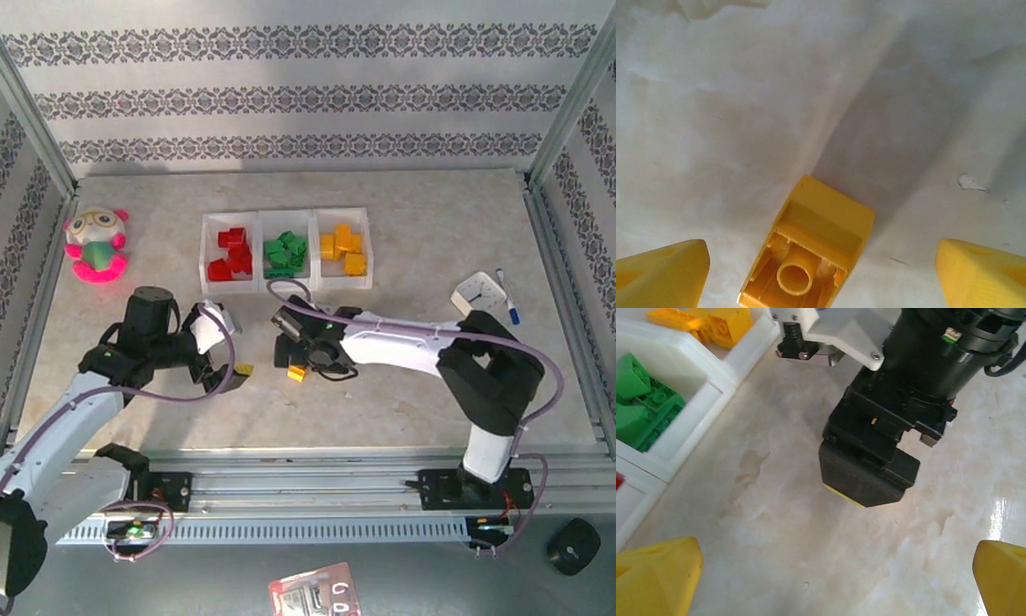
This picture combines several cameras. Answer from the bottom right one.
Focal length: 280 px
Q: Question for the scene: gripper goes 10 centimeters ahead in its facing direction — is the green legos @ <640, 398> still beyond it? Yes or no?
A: yes
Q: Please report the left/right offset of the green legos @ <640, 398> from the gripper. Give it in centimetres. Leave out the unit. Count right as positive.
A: -22.3
